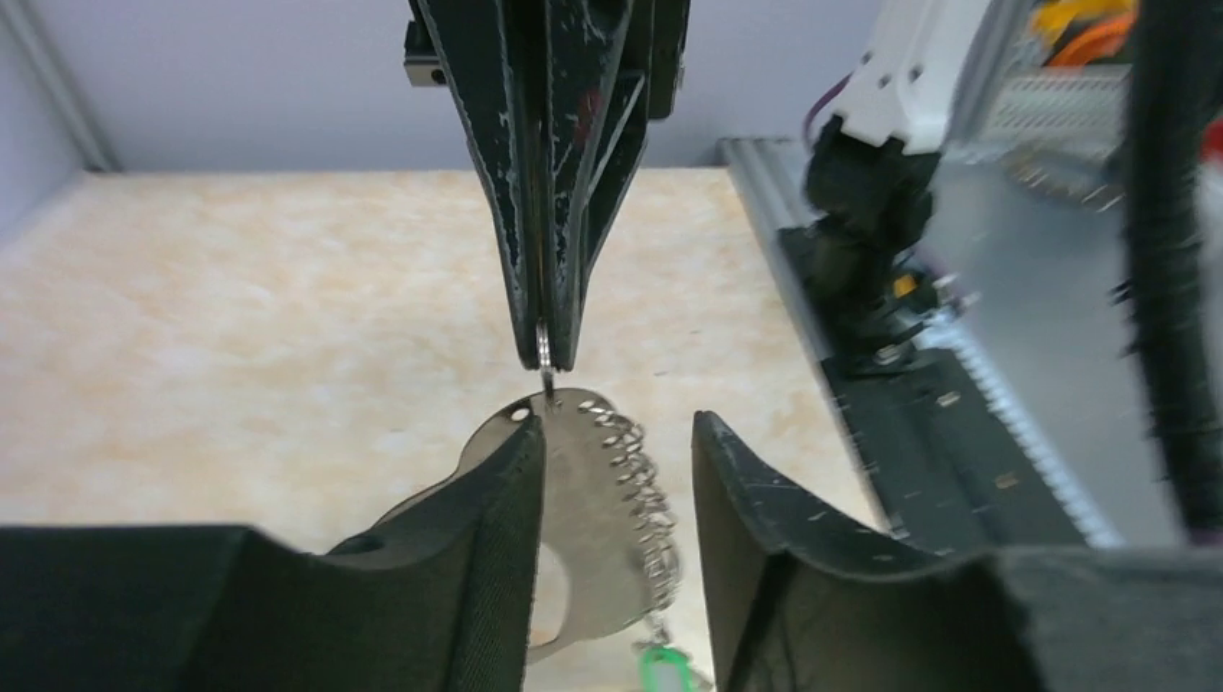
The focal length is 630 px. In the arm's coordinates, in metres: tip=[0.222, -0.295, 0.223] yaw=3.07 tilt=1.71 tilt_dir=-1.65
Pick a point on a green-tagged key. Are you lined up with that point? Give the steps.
Green-tagged key: pixel (664, 663)
Going straight down, the gripper lands at: (622, 458)
Offset right in the image ≈ 0.016 m
Offset up in the image ≈ 0.022 m (as if seen from straight overhead; perspective puts the point's pixel below the landing spot)
Image right, in the arm's axes = (cos(yaw), sin(yaw)) = (cos(3.07), sin(3.07)) = (-0.997, 0.072)
Image up, in the arm's axes = (-sin(yaw), cos(yaw)) = (-0.072, -0.997)
Move = offset right · image right + offset up · image up = 0.016 · (-0.997, 0.072) + 0.022 · (-0.072, -0.997) = (-0.018, -0.021) m
New position = tip + move = (0.222, -0.295) + (-0.018, -0.021) = (0.204, -0.316) m
Length of the move = √((-0.018)² + (-0.021)²) = 0.028 m
Lined up (within 0.02 m)? 0.028 ≥ 0.02, so no
